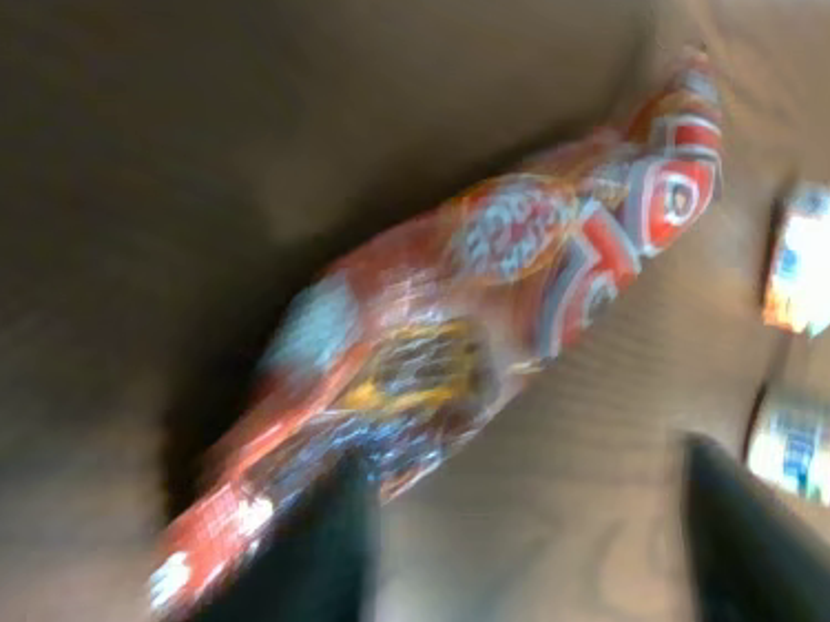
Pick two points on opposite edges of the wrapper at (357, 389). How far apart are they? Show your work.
Real size ~ 16.1 cm
Edges: (166, 557), (711, 80)
Size in the image = sqrt((711 - 166)**2 + (557 - 80)**2) = 724 px
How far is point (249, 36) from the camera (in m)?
0.11
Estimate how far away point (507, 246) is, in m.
0.13
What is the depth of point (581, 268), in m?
0.15
